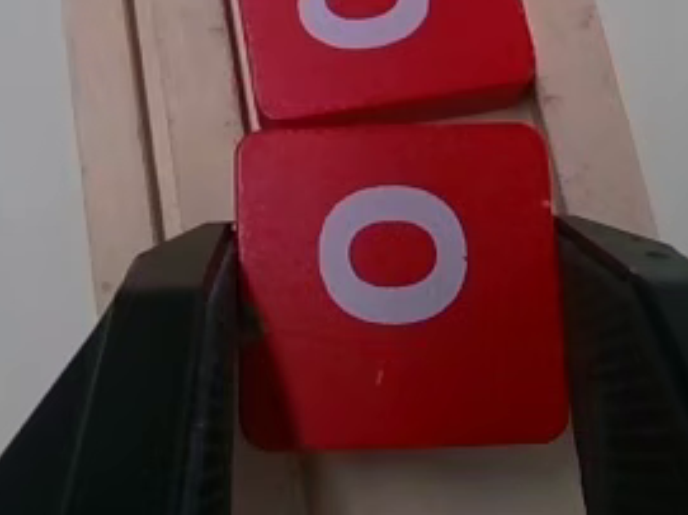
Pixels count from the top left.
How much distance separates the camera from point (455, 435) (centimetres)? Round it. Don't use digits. nine centimetres
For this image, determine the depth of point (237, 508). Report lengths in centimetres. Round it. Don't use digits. ten centimetres
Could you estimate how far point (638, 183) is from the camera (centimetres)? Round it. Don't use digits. eleven centimetres
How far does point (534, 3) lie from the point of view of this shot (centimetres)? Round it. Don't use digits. eleven centimetres
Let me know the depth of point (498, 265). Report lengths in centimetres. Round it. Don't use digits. nine centimetres
